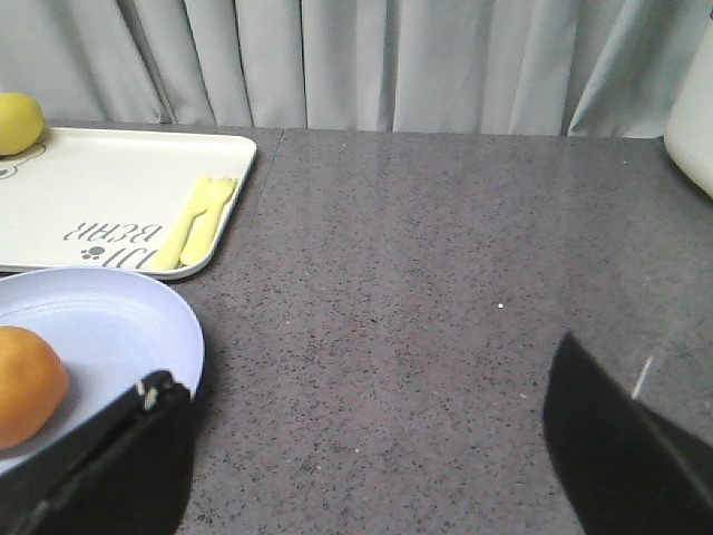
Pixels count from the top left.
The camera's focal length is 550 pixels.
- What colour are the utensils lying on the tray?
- The utensils are pale yellow.
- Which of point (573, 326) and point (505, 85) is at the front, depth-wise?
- point (573, 326)
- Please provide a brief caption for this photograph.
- Tray and plate on a speckled surface
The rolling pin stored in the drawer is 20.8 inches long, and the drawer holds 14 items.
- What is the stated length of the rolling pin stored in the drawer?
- 20.8 inches
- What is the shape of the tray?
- Rectangular with rounded corners
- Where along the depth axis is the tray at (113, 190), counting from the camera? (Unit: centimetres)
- about 58 centimetres
